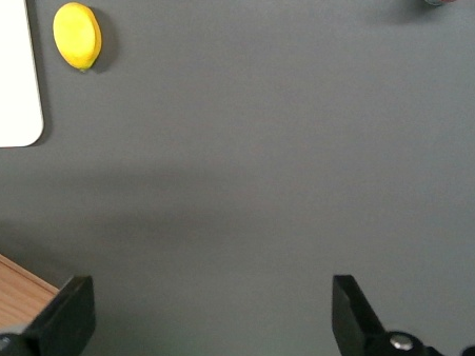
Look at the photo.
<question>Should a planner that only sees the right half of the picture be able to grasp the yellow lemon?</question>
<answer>no</answer>
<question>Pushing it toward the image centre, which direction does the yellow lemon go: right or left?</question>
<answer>right</answer>
